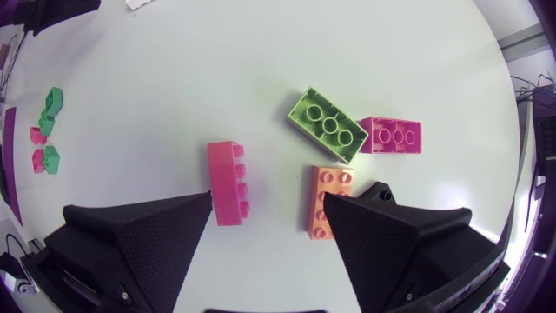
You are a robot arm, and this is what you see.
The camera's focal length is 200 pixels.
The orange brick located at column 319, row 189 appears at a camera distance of 6.0 inches.
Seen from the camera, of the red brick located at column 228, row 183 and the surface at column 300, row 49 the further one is the surface at column 300, row 49.
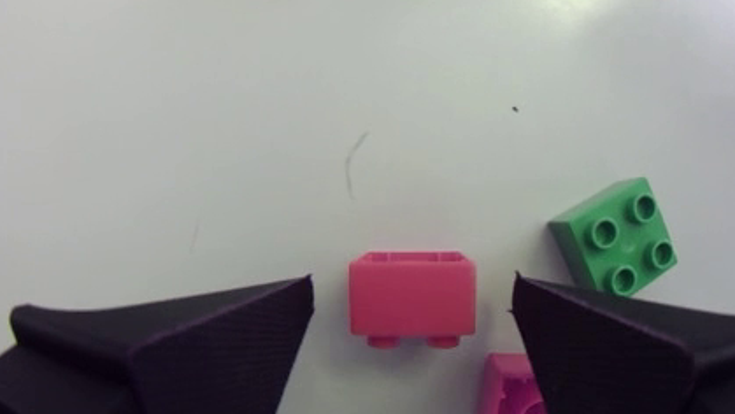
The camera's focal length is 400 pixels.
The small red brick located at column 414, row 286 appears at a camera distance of 4.0 inches.
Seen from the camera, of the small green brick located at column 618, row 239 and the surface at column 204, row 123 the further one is the surface at column 204, row 123.
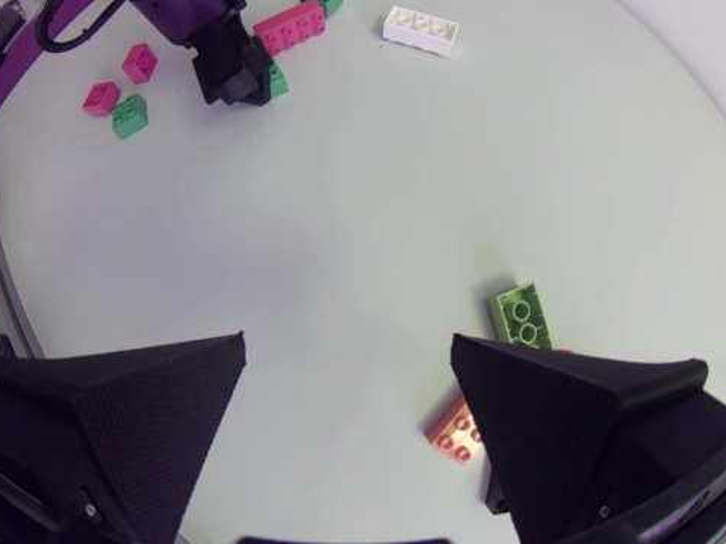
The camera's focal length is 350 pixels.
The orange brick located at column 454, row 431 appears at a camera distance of 7.9 inches.
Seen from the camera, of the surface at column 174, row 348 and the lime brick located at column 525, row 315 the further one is the lime brick located at column 525, row 315.
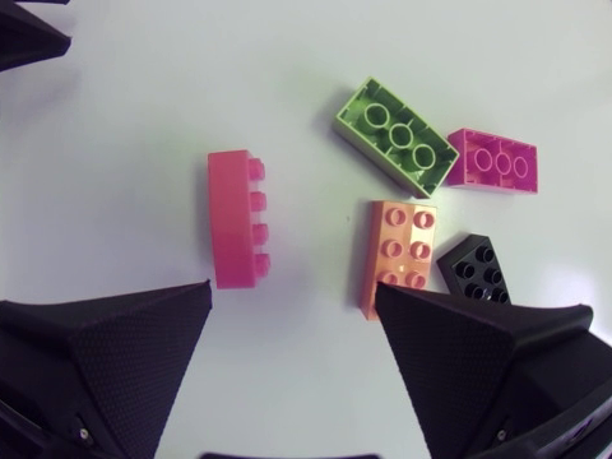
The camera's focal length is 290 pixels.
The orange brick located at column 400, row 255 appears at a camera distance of 5.5 inches.
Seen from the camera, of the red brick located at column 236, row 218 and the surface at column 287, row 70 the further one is the surface at column 287, row 70.
